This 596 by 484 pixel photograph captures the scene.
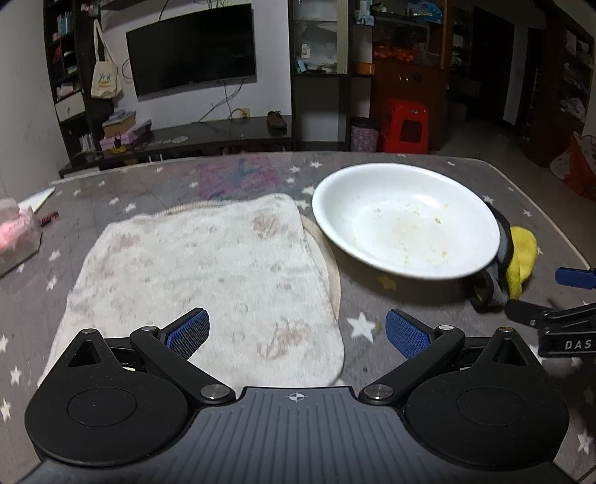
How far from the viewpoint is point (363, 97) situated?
1.966 m

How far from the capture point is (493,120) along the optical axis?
3502 mm

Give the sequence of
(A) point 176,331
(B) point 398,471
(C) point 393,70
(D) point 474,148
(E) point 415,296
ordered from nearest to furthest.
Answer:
(B) point 398,471
(A) point 176,331
(E) point 415,296
(C) point 393,70
(D) point 474,148

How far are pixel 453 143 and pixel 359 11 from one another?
181.2cm

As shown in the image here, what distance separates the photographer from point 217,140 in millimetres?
1711

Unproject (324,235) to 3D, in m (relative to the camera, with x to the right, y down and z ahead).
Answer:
(0.033, -0.011, 0.330)

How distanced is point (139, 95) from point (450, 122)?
3923 mm

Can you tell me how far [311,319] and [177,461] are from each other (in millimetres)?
209

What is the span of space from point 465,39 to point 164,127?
431.6 cm

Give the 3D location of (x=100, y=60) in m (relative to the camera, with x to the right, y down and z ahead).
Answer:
(-1.660, -1.558, 1.497)

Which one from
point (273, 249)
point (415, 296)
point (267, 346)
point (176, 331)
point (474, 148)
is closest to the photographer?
point (176, 331)

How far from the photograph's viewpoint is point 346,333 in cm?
22.7

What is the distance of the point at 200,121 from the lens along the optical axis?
2122 mm

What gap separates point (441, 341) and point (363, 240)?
0.235 metres

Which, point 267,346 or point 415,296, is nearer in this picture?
point 267,346

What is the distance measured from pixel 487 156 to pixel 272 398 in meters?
3.265

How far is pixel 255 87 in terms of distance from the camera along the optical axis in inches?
77.14

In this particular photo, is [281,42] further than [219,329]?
Yes

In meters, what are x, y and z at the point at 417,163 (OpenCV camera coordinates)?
(0.238, -0.160, 0.496)

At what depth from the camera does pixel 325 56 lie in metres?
1.542

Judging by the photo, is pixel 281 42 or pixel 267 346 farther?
pixel 281 42

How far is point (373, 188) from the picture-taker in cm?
37.6

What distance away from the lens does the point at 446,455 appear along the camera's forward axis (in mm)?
34
